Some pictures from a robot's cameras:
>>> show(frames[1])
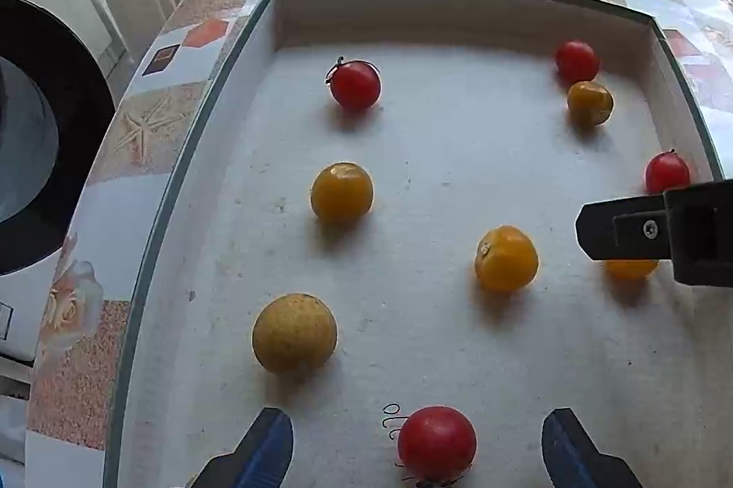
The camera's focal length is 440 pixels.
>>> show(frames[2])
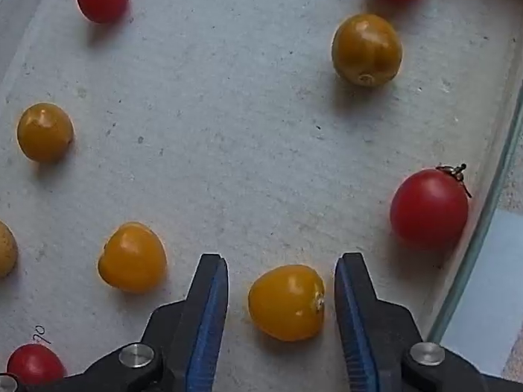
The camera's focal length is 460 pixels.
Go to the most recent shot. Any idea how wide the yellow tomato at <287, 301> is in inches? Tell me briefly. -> My estimate is 0.8 in.
